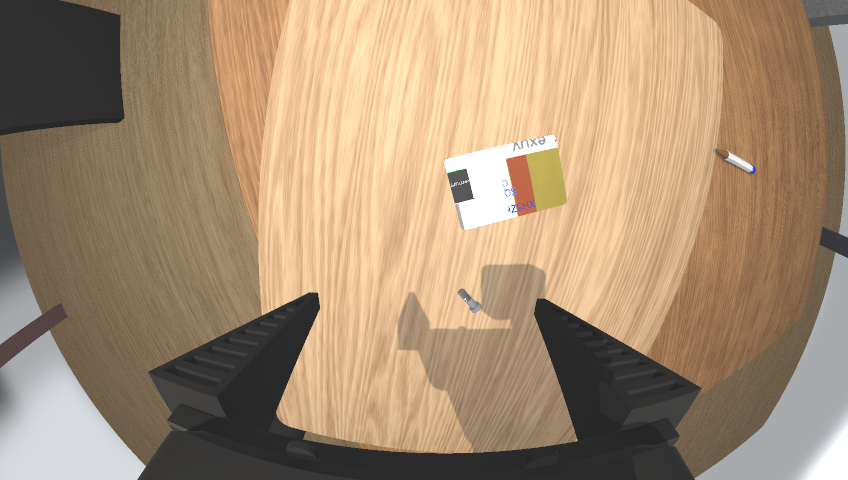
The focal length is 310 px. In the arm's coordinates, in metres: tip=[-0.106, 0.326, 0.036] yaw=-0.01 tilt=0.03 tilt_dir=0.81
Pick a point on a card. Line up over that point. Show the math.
Card: pixel (506, 181)
Where the gripper would land: (426, 212)
Offset right in the image: about 0.058 m
Offset up in the image: about 0.026 m
Image right, in the arm's axes = (cos(yaw), sin(yaw)) = (cos(-0.01), sin(-0.01)) = (1.000, -0.010)
Image up, in the arm's axes = (-sin(yaw), cos(yaw)) = (0.010, 1.000)
Move = offset right * image right + offset up * image up = 0.058 * (1.000, -0.010) + 0.026 * (0.010, 1.000) = (0.058, 0.025) m
Target = tip + move = (-0.106, 0.326) + (0.058, 0.025) = (-0.048, 0.351) m
Length of the move = sqrt(0.058^2 + 0.025^2) = 0.063 m
Lined up already (within 0.02 m)? 0.063 >= 0.02, so no
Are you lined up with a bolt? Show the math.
Bolt: pixel (469, 301)
Where the gripper would land: (426, 212)
Offset right in the image: about 0.036 m
Offset up in the image: about -0.068 m
Image right, in the arm's axes = (cos(yaw), sin(yaw)) = (cos(-0.01), sin(-0.01)) = (1.000, -0.010)
Image up, in the arm's axes = (-sin(yaw), cos(yaw)) = (0.010, 1.000)
Move = offset right * image right + offset up * image up = 0.036 * (1.000, -0.010) + (-0.068) * (0.010, 1.000) = (0.035, -0.068) m
Target = tip + move = (-0.106, 0.326) + (0.035, -0.068) = (-0.071, 0.258) m
Length of the move = sqrt(0.035^2 + (-0.068)^2) = 0.076 m
Lined up (within 0.02 m)? 0.076 >= 0.02, so no
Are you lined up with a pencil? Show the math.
Pencil: pixel (737, 161)
Where the gripper would land: (426, 212)
Offset right in the image: about 0.322 m
Offset up in the image: about 0.076 m
Image right, in the arm's axes = (cos(yaw), sin(yaw)) = (cos(-0.01), sin(-0.01)) = (1.000, -0.010)
Image up, in the arm's axes = (-sin(yaw), cos(yaw)) = (0.010, 1.000)
Move = offset right * image right + offset up * image up = 0.322 * (1.000, -0.010) + 0.076 * (0.010, 1.000) = (0.323, 0.073) m
Target = tip + move = (-0.106, 0.326) + (0.323, 0.073) = (0.217, 0.399) m
Length of the move = sqrt(0.323^2 + 0.073^2) = 0.331 m
Lined up (within 0.02 m)? 0.331 >= 0.02, so no
